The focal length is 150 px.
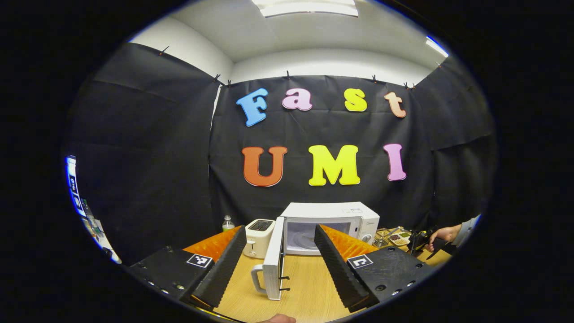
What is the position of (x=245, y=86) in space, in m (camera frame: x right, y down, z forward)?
(-0.336, -0.750, 1.025)

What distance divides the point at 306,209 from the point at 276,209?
30.3 centimetres

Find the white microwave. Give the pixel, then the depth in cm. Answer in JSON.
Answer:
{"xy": [332, 214], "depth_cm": 52.0}

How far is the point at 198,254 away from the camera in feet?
0.233

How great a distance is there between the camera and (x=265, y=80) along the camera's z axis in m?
1.012

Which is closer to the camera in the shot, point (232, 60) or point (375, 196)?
point (375, 196)

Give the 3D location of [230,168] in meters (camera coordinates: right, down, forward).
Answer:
(-0.372, 0.035, 0.925)

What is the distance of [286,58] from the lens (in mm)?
1230

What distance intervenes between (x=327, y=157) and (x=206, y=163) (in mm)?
814

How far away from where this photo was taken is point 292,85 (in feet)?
3.183

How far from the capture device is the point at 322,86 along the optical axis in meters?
0.936

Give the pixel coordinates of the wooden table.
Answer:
(309, 287)

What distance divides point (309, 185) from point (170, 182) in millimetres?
858

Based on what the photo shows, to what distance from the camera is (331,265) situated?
80 millimetres

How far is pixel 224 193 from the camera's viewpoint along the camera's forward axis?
2.986ft

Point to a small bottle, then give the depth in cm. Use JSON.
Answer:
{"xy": [228, 223], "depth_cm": 55.8}

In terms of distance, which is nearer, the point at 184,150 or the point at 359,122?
the point at 184,150

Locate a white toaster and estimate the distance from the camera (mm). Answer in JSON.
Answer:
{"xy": [259, 235], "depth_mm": 479}

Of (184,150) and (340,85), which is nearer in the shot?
(184,150)

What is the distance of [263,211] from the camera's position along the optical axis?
34.59 inches

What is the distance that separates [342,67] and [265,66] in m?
0.865
